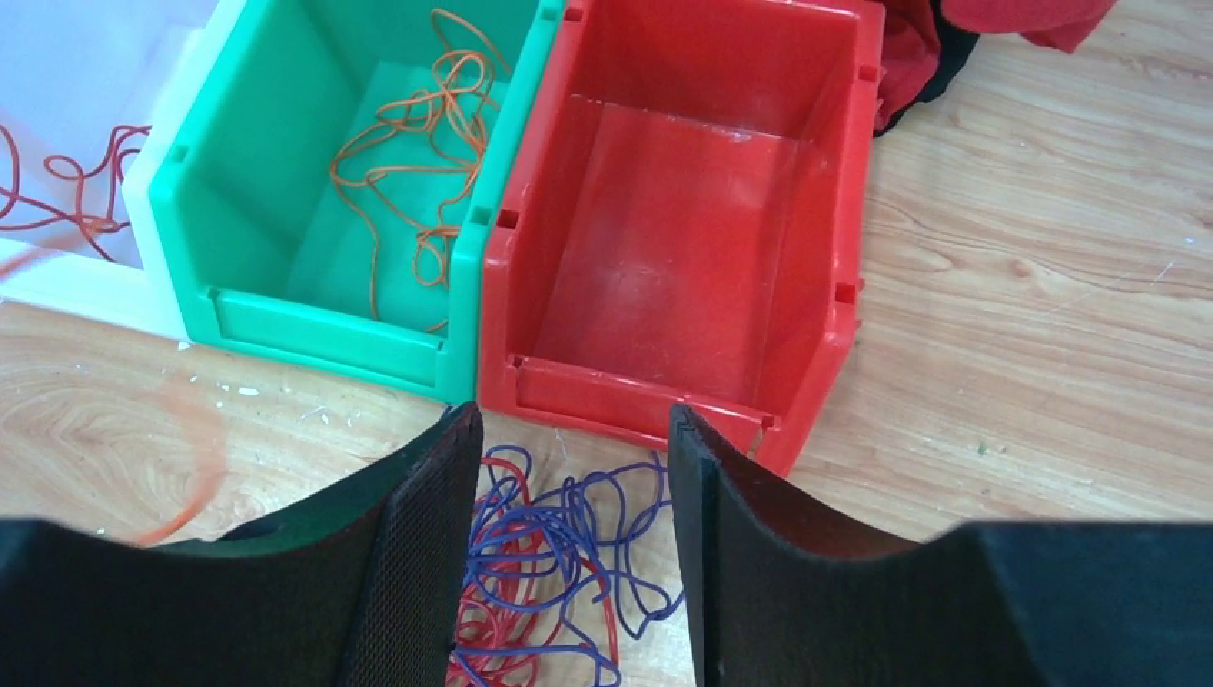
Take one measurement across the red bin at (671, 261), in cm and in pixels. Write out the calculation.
Real span: about 12.0 cm
Edges: (502, 204), (859, 241)
Apparent span = sqrt((859 - 502)^2 + (241 - 204)^2) = 359 px
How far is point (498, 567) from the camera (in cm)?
24.0
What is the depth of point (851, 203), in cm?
20.9
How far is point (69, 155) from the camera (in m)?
0.29
